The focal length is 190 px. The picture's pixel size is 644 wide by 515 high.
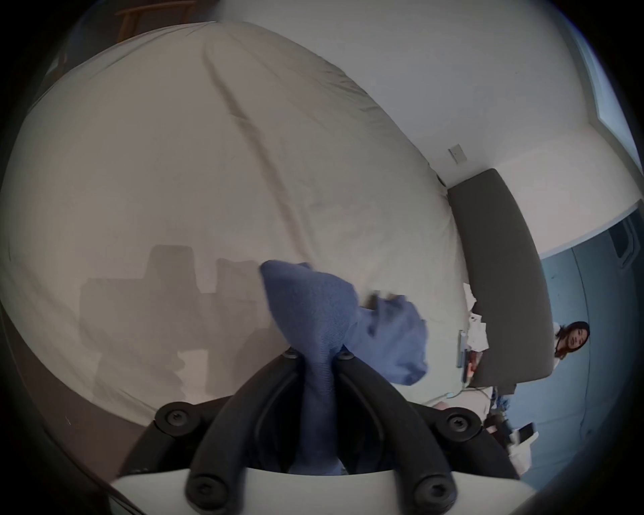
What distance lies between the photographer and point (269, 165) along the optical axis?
275 millimetres

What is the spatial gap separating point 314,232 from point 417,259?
14.45 inches

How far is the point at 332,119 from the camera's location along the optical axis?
0.468 m

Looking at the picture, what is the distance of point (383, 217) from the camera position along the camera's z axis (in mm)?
453

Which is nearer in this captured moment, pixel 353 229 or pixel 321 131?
pixel 353 229

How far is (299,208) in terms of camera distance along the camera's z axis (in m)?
0.291

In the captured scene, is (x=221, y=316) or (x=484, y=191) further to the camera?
(x=484, y=191)

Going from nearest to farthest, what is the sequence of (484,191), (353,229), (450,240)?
(353,229) < (450,240) < (484,191)

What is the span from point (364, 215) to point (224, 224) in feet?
0.937

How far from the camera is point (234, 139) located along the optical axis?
0.247 metres

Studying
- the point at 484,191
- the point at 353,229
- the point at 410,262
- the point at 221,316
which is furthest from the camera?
the point at 484,191

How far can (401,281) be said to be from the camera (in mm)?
424

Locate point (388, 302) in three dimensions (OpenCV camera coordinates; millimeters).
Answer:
(125, 84, 342)

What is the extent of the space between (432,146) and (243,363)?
1.588 meters

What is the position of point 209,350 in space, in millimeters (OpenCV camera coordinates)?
(-120, 98, 165)

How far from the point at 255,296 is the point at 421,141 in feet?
4.845

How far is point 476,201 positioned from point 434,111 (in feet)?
2.326

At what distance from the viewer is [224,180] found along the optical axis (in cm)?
22.4

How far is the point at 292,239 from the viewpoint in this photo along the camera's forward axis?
0.876ft

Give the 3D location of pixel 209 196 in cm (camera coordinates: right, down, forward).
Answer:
(-14.3, -7.8, 20.6)

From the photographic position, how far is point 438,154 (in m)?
1.133

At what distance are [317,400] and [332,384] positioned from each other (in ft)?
0.037

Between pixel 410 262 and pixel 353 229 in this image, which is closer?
pixel 353 229
